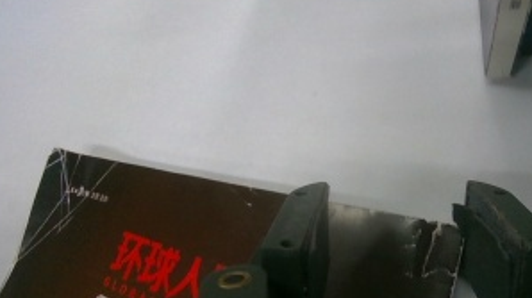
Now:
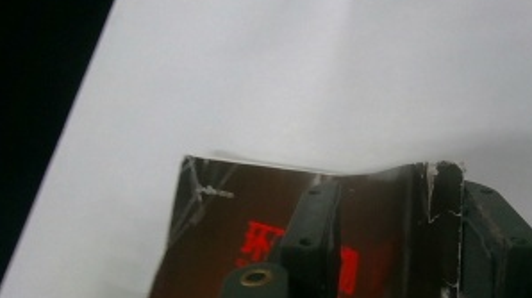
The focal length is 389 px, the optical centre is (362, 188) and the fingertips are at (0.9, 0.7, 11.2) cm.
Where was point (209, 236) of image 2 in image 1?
[75, 247]
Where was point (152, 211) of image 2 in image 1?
[7, 214]
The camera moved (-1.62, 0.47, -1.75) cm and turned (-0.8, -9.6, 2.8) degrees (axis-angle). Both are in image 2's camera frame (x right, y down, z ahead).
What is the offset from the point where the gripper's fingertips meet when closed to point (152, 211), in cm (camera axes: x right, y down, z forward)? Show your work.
In image 1: (7, 214)
Lens distortion: small
With the camera's turn undone = (7, 214) rotated by (0.8, 9.6, -2.8) degrees = (113, 219)
Disparity in x = 113 - 152 = -39 px
Pixels from centre = 113 - 362 = -249 px
Depth = (focal length * move right - pixels from centre * move ahead) / disparity = (389 * (-1.62) - (-249) * (-1.75)) / (-39) = (-630.18 - 435.75) / (-39) = -1065.93 / (-39) = 27.3 cm
Right of the camera = (x - centre x) * depth / focal length = (152 - 362) * 27.3 / 389 = -14.7 cm
Down from the camera = (y - centre y) * depth / focal length = (211 - 188) * 27.3 / 389 = 1.6 cm
Offset = (right, down, depth) - fingertips = (-14.7, 1.6, 27.3) - (0.9, 0.7, 11.2) = (-15.6, 0.9, 16.1) cm
Between the fingers? no
